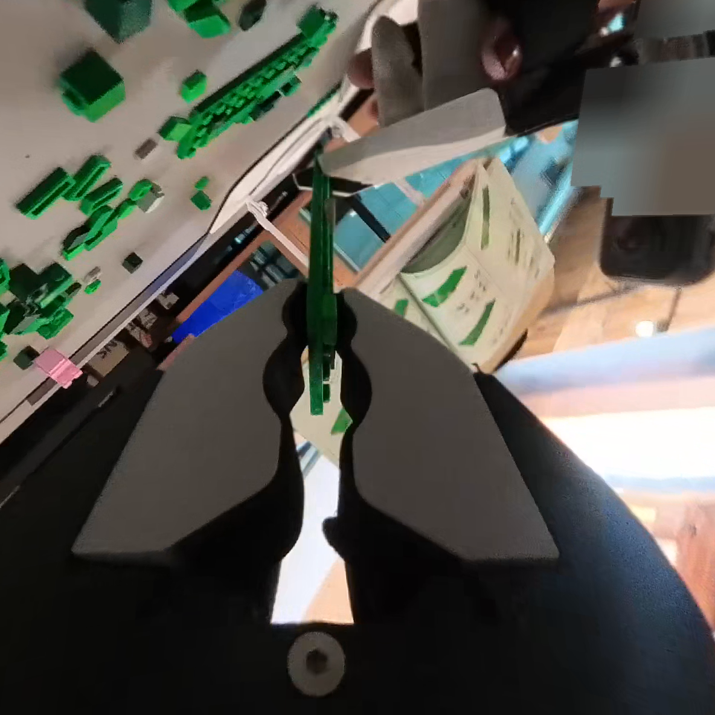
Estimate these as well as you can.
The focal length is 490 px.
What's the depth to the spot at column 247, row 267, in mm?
Looks like 2305 mm.
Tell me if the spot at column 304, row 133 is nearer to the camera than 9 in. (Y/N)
N
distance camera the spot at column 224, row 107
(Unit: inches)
It's about 7.1 in away.
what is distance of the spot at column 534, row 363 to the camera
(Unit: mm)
3046 mm, roughly.
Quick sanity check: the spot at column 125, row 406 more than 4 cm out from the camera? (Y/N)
Y
